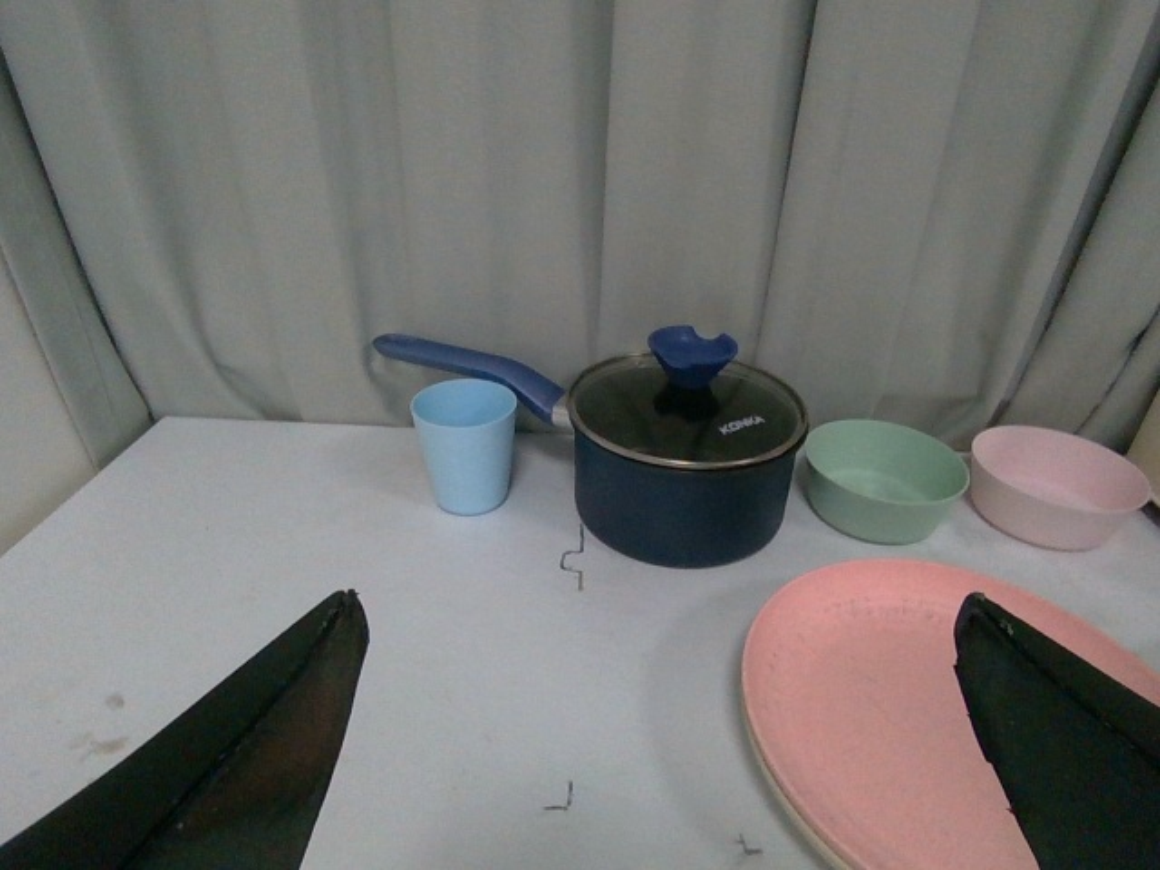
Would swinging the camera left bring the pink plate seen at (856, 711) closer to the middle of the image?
no
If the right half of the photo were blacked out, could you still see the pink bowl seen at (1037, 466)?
no
